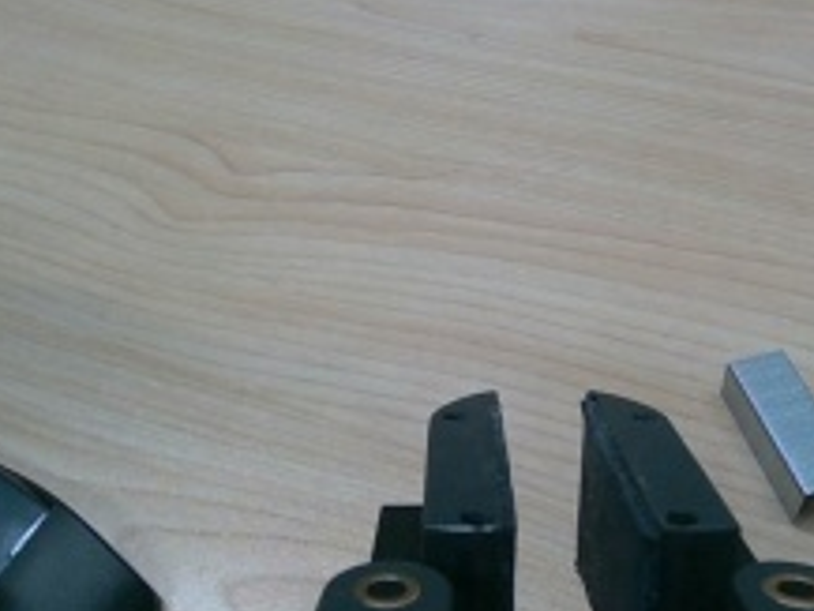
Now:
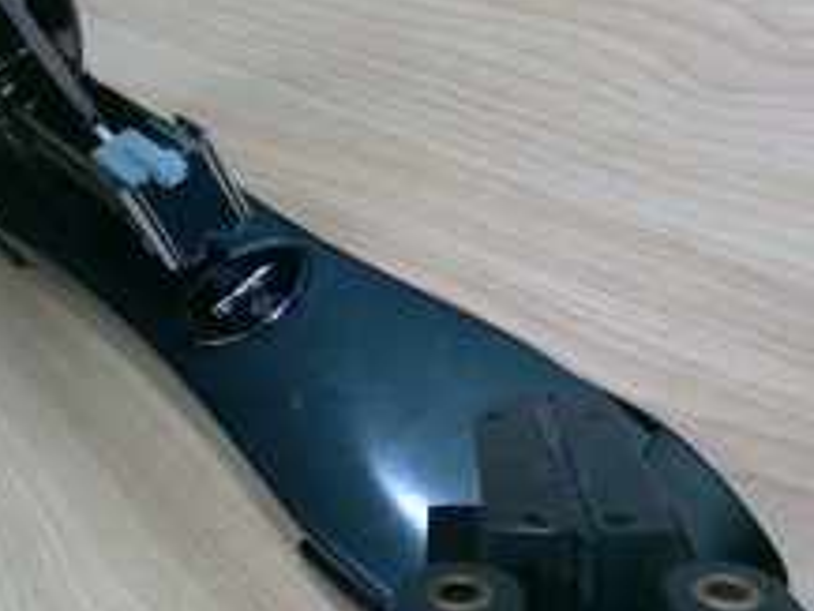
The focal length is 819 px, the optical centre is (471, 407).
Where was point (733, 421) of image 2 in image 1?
[147, 487]
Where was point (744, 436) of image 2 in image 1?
[152, 497]
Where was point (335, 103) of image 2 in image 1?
out of view
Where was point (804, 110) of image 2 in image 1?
[240, 234]
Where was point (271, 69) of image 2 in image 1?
out of view
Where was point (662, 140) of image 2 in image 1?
[132, 266]
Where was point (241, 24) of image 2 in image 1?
out of view
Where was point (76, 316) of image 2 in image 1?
out of view
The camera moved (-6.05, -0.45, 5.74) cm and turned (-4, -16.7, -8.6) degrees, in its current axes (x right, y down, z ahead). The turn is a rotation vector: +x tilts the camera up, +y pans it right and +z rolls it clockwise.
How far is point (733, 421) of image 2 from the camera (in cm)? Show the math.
In image 1: (147, 487)
Lens distortion: small
With the camera's turn undone = (147, 487) rotated by (4, 16.7, 8.6) degrees = (397, 397)
Disparity in x = 397 - 733 = -336 px
Pixels from centre = 397 - 471 = -74 px
Depth = (focal length * move right - pixels from centre * move ahead) / disparity = (819 * (-6.05) - (-74) * 5.74) / (-336) = (-4954.95 - (-424.76)) / (-336) = -4530.19 / (-336) = 13.5 cm
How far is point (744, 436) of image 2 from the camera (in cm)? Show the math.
In image 1: (152, 497)
Lens distortion: small
With the camera's turn undone = (152, 497) rotated by (4, 16.7, 8.6) degrees = (400, 407)
Disparity in x = 400 - 744 = -344 px
Pixels from centre = 400 - 471 = -71 px
Depth = (focal length * move right - pixels from centre * move ahead) / disparity = (819 * (-6.05) - (-71) * 5.74) / (-344) = (-4954.95 - (-407.54)) / (-344) = -4547.41 / (-344) = 13.2 cm
